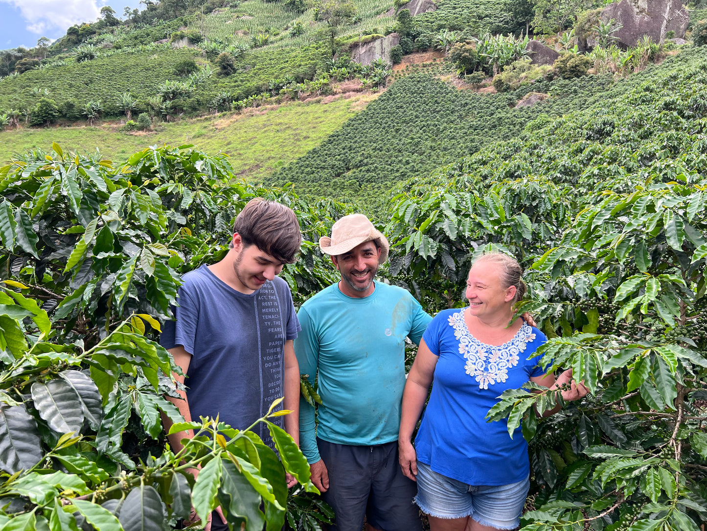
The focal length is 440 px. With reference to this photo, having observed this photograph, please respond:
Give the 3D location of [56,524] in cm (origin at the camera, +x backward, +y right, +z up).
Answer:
(-54, -37, -32)

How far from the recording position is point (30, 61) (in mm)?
51281

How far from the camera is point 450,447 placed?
1635 millimetres

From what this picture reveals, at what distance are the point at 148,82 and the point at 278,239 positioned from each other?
4932cm

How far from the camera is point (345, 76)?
3566cm

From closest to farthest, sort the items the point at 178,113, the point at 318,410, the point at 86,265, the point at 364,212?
the point at 86,265
the point at 318,410
the point at 364,212
the point at 178,113

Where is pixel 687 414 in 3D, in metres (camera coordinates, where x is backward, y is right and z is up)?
(-1.61, 1.23, -0.55)

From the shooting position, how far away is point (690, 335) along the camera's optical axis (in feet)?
4.53

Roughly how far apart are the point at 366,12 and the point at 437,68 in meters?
24.8

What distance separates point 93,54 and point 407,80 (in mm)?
42801

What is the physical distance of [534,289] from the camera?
185 cm

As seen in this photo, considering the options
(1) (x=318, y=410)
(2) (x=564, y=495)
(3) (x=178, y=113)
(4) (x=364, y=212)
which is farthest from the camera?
(3) (x=178, y=113)

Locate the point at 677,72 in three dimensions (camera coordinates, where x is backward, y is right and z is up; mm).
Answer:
(-15852, 11736, 6994)

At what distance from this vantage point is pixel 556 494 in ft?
5.14

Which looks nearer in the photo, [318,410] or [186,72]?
[318,410]

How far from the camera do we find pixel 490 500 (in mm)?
1627

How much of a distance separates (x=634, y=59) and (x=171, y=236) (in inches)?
1050

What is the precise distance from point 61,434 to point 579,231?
1.85 meters

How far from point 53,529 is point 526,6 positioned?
146 feet

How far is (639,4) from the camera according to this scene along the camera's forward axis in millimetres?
27812

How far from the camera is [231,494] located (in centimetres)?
61

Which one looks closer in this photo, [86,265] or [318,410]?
[86,265]

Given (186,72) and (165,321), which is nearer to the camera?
(165,321)
